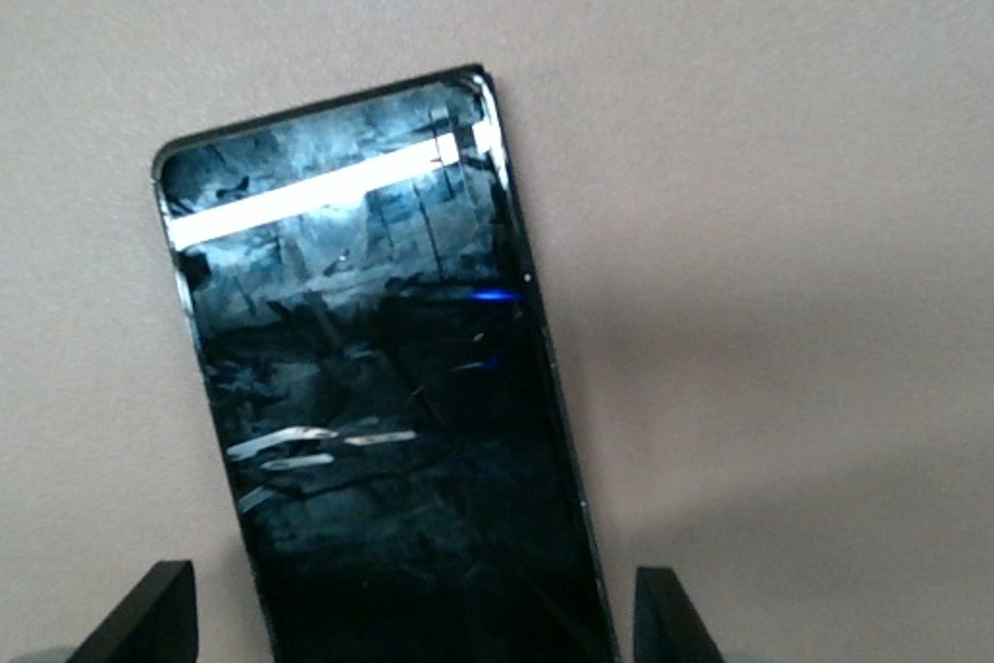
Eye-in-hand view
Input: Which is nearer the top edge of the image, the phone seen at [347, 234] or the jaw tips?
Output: The phone seen at [347, 234].
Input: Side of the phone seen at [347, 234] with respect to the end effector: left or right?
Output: Left.
